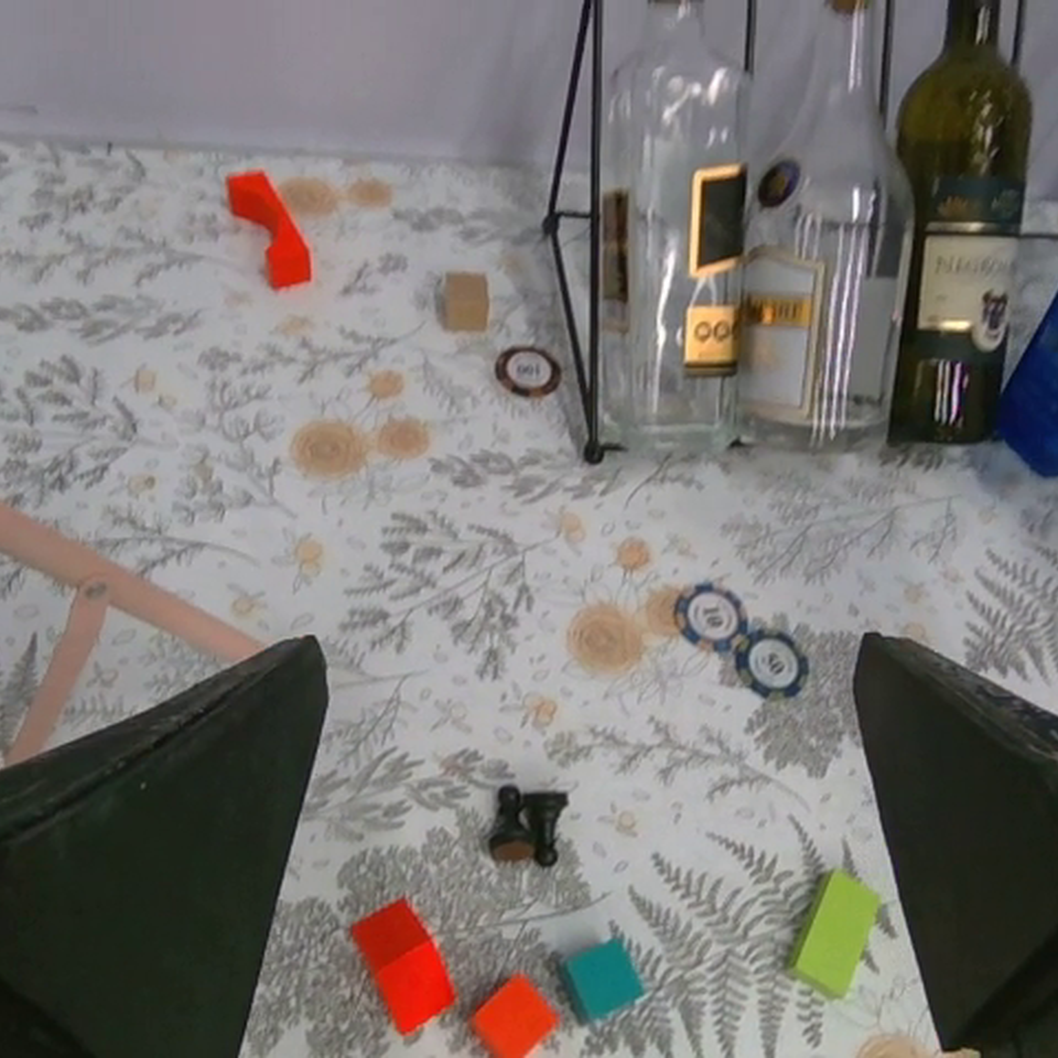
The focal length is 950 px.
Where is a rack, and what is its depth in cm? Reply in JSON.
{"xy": [589, 424], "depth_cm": 53.4}
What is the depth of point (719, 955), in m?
0.419
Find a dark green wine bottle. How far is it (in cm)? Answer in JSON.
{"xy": [966, 115], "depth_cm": 51.1}
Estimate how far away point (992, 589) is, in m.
0.560
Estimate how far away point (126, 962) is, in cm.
8.5
